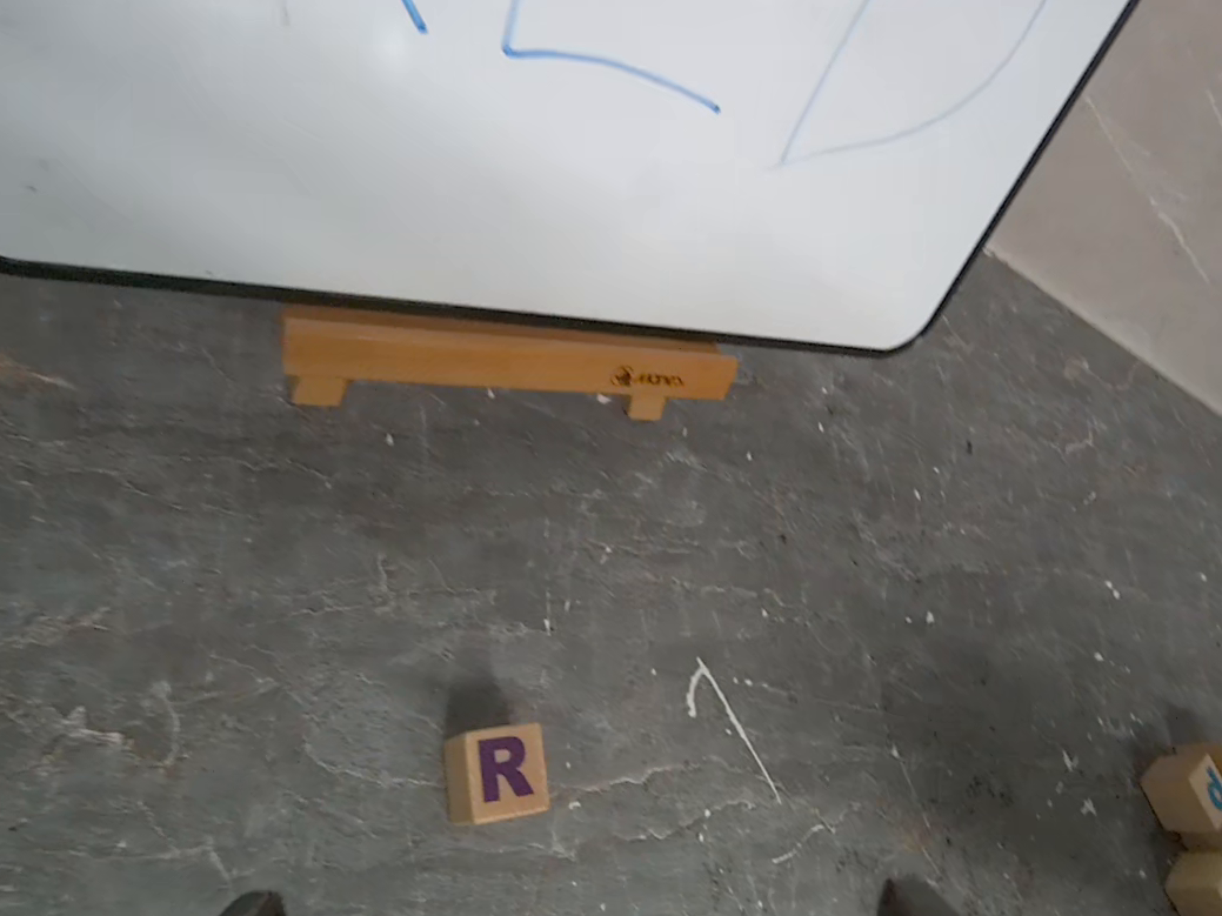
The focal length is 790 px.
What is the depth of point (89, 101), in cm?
22.5
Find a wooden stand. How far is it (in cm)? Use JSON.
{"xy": [345, 345], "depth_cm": 27.8}
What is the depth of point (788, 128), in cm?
30.3
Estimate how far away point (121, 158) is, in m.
0.237
